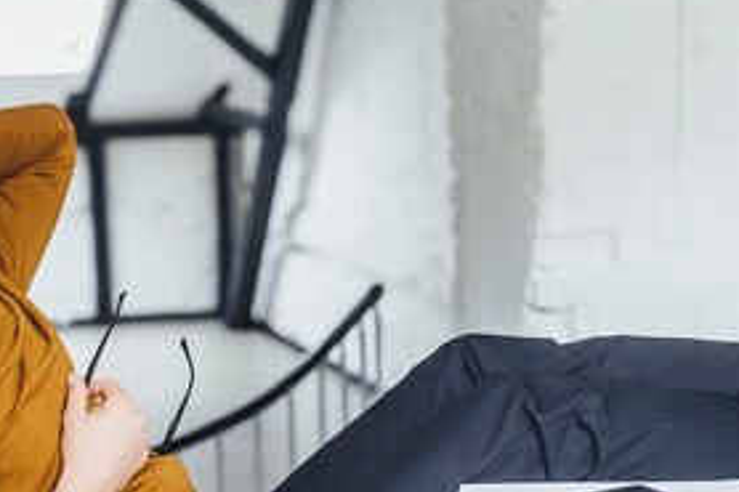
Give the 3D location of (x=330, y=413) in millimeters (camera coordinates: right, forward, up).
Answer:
(-153, 7011, -667)

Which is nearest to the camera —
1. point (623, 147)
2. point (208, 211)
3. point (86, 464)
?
point (86, 464)

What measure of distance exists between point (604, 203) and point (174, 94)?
6.45 m

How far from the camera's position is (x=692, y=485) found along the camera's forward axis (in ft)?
5.65

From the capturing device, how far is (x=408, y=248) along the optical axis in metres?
7.14

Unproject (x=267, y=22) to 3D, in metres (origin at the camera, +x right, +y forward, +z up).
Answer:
(-0.49, 8.56, 1.07)

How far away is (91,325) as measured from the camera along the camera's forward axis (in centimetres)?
977

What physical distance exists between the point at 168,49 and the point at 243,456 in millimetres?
3363

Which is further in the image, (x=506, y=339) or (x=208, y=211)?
(x=208, y=211)

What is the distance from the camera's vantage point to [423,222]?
6.99 meters

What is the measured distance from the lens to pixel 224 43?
874 cm

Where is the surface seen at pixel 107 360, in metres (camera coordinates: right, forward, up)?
(-1.30, 8.70, -0.56)

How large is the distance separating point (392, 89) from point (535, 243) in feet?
13.5

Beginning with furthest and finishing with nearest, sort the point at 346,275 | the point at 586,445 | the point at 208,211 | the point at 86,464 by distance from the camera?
the point at 208,211 → the point at 346,275 → the point at 586,445 → the point at 86,464

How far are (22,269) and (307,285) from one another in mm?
6550

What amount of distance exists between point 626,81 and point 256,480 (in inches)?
112

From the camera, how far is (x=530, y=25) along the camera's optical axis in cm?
326

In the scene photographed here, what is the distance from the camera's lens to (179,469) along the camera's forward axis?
6.05ft

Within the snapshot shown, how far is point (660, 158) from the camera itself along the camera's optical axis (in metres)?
3.32

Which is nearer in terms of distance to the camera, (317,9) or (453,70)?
(453,70)

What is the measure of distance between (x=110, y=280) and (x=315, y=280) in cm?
167

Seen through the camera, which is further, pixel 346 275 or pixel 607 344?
pixel 346 275

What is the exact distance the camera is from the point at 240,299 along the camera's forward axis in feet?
30.8
